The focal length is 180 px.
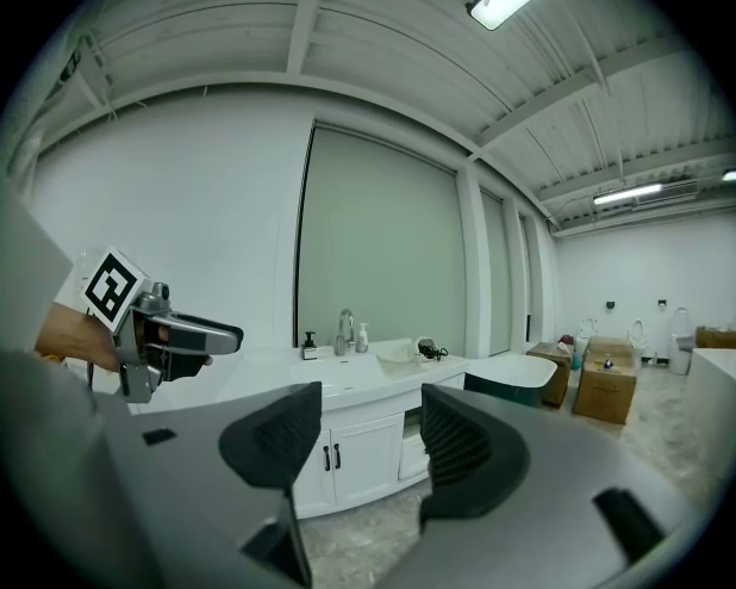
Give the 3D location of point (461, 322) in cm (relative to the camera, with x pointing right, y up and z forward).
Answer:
(95.0, -28.4, 169.8)

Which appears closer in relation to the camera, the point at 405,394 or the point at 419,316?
the point at 405,394

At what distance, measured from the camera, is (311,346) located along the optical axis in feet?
2.925

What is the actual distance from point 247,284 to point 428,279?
1360 millimetres

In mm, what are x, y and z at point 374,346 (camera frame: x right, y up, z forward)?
(42, -334, 1128)

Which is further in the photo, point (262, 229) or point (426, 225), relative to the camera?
point (426, 225)

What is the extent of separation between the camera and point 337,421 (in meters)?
0.527

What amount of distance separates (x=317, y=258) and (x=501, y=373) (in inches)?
81.41

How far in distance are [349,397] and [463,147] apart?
267.6 cm

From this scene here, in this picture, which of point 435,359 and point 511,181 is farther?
point 511,181

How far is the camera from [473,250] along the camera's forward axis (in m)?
1.662

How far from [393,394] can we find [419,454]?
440mm

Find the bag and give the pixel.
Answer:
(397,351)

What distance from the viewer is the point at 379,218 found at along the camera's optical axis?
136.3 cm

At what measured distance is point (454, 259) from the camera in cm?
169.0

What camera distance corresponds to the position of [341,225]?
4.068 ft

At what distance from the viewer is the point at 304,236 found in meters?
1.141

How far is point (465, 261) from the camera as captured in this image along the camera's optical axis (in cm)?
174.8
